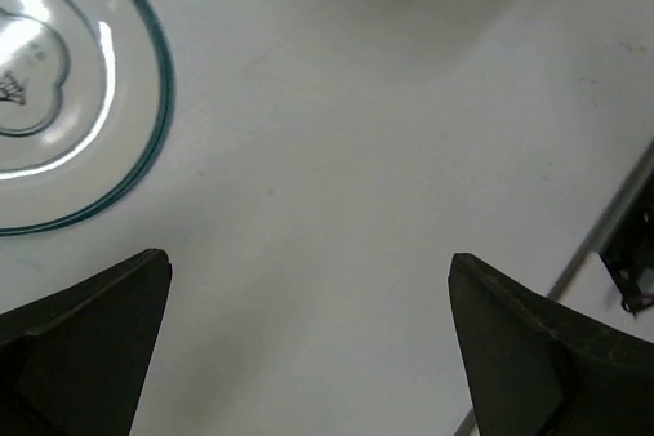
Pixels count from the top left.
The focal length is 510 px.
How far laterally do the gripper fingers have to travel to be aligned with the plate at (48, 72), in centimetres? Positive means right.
-16.4
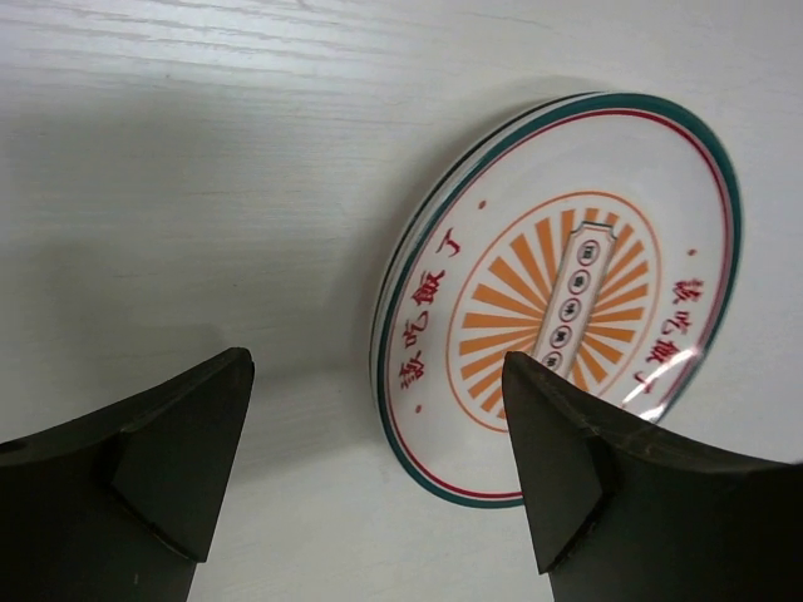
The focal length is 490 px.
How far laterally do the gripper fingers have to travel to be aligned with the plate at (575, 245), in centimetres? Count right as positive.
+7.9
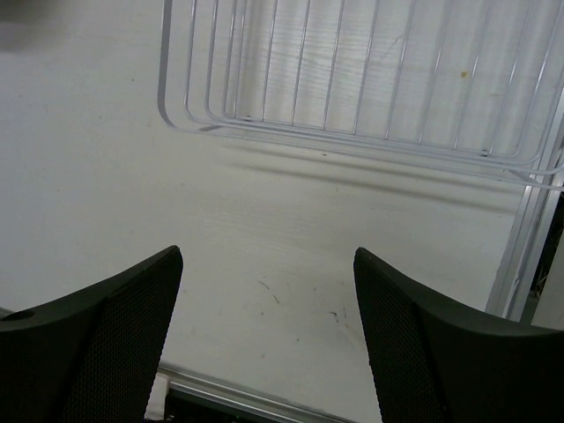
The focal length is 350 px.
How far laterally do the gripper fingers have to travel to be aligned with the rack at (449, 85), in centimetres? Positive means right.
+16.1
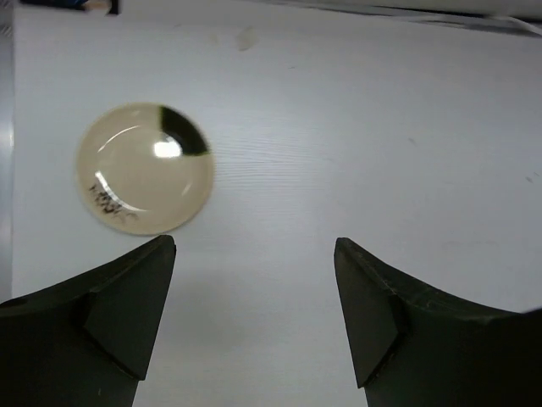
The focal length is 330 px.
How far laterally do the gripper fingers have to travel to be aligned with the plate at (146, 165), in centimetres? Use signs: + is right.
-14.0
